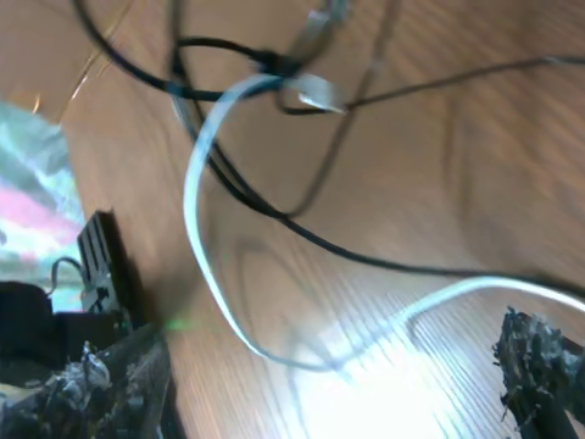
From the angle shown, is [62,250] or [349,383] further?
[62,250]

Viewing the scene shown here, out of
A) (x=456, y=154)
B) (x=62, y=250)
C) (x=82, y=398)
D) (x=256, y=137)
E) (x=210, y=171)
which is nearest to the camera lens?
(x=82, y=398)

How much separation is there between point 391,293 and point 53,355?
33.6 cm

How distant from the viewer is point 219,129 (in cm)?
48.1

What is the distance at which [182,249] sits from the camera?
18.68 inches

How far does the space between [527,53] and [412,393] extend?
0.256 meters

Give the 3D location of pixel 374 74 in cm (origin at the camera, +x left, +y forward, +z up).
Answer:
(-7.5, 35.3, 13.1)

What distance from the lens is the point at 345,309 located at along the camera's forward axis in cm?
31.9

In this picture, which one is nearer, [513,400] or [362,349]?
[513,400]

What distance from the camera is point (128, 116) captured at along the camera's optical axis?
643 millimetres

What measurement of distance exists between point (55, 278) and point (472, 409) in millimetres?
446

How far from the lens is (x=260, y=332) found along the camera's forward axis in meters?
0.370

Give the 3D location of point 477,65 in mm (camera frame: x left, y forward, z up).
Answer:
(-143, 293, 119)

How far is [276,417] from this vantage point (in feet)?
1.109

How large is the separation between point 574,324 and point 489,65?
0.192 meters

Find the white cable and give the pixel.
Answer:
[191, 195]

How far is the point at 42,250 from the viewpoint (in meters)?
1.042

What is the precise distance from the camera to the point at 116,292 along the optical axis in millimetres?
490
